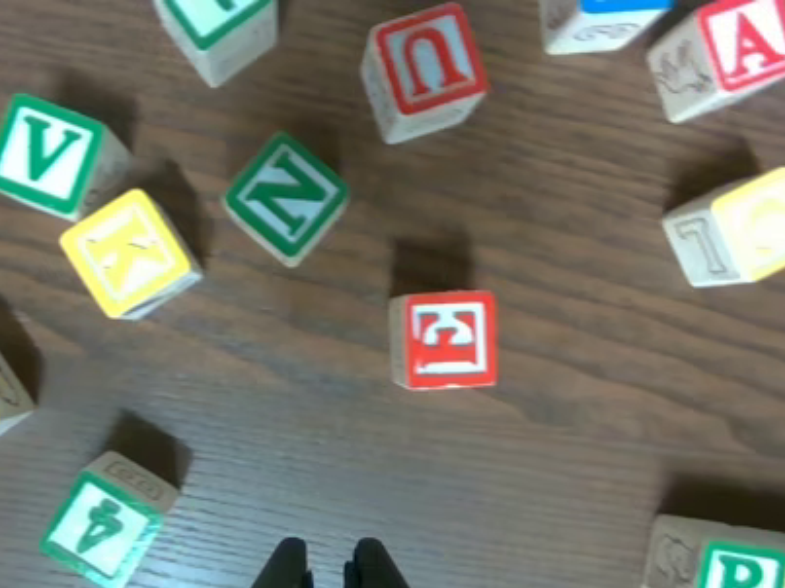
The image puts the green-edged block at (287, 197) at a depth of 19.6 cm.
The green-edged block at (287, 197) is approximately 3.2 cm in width.
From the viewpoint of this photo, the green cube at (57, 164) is 19.2 cm away.
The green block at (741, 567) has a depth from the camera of 20.7 cm.
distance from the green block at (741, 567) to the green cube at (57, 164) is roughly 25.5 cm
